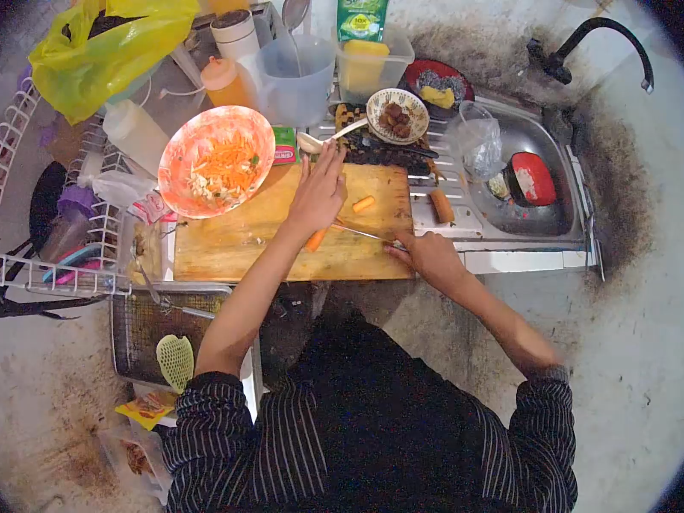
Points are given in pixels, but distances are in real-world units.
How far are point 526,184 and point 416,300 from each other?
796 mm

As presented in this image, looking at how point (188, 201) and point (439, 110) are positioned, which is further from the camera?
point (439, 110)

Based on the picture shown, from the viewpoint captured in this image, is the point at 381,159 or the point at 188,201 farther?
the point at 381,159

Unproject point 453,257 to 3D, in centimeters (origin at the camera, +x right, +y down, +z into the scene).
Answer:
(15.5, 0.1, 34.3)

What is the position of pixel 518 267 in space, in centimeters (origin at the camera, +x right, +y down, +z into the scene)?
(35.3, 1.9, 44.0)

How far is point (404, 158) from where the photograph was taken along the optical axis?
0.445 metres

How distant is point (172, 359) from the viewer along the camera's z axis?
0.545m

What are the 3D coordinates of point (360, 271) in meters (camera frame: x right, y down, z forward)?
(0.028, 0.023, 0.400)

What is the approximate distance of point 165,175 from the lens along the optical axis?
308 millimetres

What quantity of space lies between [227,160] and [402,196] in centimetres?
28.5

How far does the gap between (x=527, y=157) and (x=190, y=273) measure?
2.870 ft

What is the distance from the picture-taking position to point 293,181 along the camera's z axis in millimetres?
401

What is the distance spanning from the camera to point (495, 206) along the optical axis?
22.82 inches

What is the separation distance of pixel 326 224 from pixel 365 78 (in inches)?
11.94

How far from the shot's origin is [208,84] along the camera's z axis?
0.295 m

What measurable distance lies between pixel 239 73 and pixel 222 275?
323 mm

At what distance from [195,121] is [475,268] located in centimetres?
54.2

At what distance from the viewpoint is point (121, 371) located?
0.504 meters

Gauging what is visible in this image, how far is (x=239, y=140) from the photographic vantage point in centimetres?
37.6

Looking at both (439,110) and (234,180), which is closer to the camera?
(234,180)

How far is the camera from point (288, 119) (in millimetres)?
433
